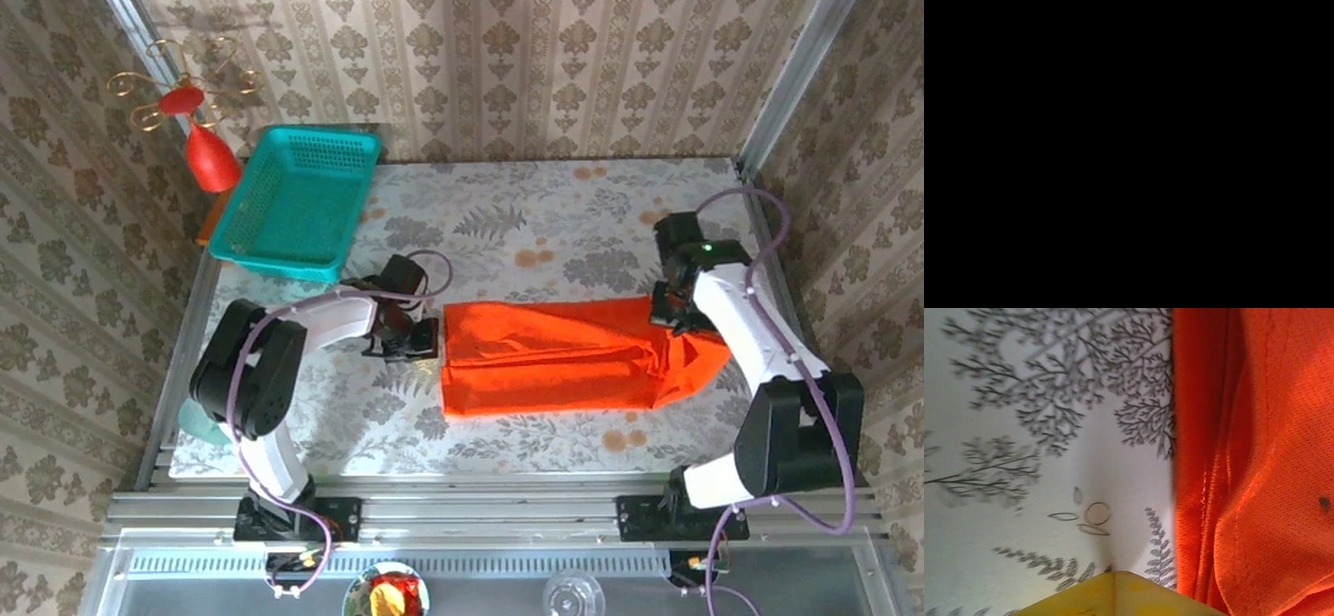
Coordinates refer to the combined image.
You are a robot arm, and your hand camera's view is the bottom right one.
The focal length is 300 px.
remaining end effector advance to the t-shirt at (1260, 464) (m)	0.013
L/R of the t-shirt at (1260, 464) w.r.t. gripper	right
